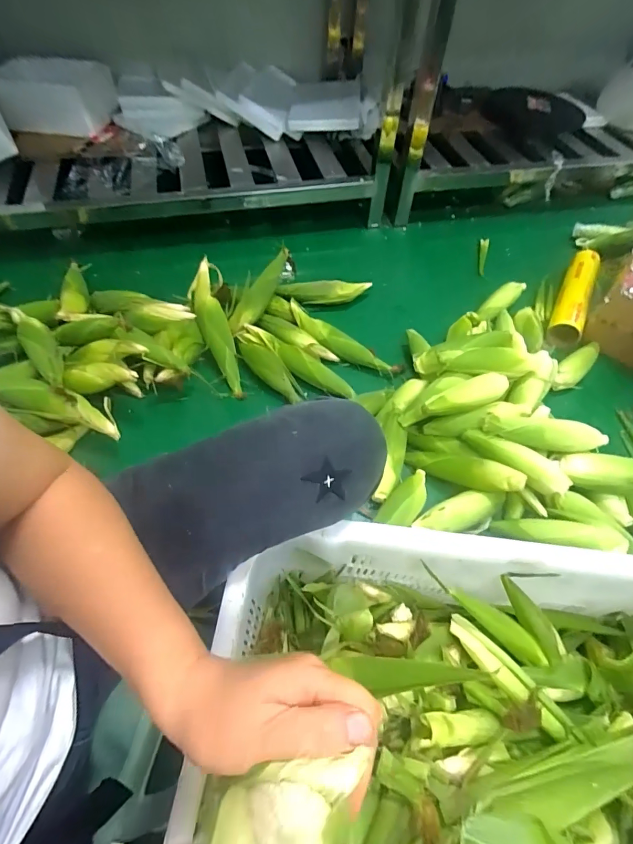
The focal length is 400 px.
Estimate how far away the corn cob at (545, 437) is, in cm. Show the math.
Edge pixels: (483, 423), (607, 444)
True size ≈ 26.5 cm
Size in the image = √((607 − 483)² + (444 − 423)²) = 126 px
Depth = focal length × true size / size in the image = 400 × 26.5 / 126 = 84.1 cm
